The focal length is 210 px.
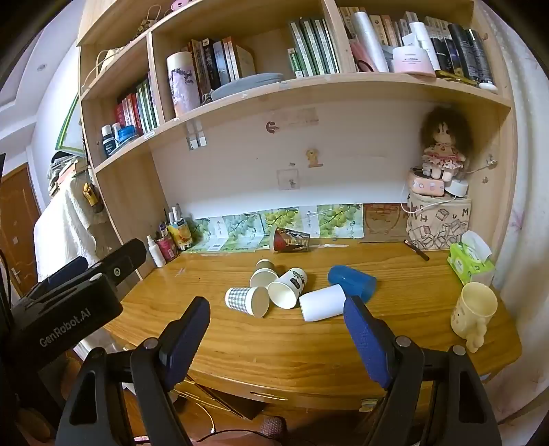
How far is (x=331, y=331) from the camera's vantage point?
15.09 inches

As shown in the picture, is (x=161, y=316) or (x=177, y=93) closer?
(x=177, y=93)

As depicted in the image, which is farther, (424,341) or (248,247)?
(248,247)

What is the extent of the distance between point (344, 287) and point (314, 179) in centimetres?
36.7

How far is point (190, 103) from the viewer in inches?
13.87

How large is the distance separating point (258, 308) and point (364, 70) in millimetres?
510

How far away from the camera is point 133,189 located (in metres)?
0.642

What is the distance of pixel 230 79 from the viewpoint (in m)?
0.399

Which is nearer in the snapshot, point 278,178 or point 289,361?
point 289,361

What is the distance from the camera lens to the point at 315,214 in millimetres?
704

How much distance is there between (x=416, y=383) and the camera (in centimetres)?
4.8

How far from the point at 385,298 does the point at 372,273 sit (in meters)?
0.091

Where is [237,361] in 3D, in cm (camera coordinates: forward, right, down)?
(36.1, -7.9, 23.0)

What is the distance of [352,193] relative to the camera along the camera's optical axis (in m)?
0.636

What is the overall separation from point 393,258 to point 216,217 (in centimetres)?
64.4

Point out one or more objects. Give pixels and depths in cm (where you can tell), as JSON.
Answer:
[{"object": "dark cup", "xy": [291, 239], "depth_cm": 62.2}, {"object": "mug", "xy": [474, 312]}, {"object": "printed cup", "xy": [287, 287], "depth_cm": 43.5}, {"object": "plain tumbler", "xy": [323, 303], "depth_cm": 39.4}]

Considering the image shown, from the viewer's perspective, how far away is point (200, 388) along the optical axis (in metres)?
0.499

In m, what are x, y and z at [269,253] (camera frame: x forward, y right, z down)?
(0.686, -0.029, 0.034)
